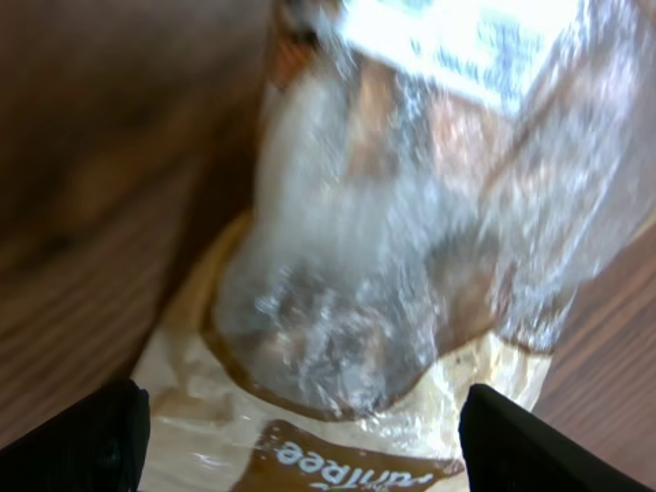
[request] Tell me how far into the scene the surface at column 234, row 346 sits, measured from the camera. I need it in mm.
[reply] 125 millimetres
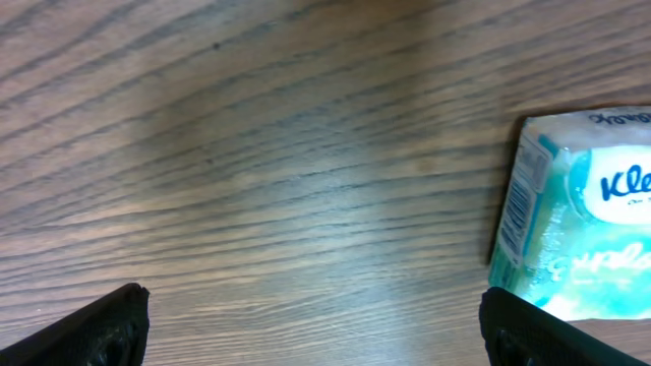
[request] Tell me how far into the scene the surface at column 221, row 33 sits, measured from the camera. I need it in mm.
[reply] 93 millimetres
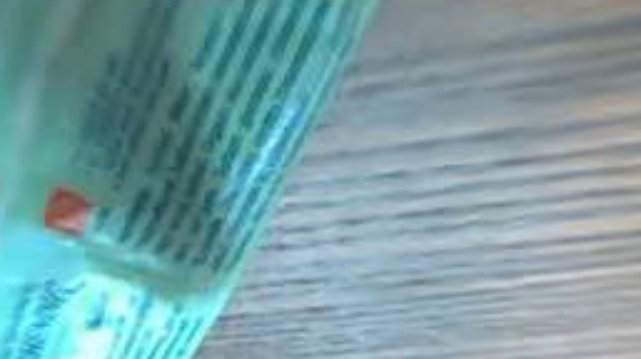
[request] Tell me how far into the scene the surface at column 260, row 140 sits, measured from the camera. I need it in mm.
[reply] 97 millimetres
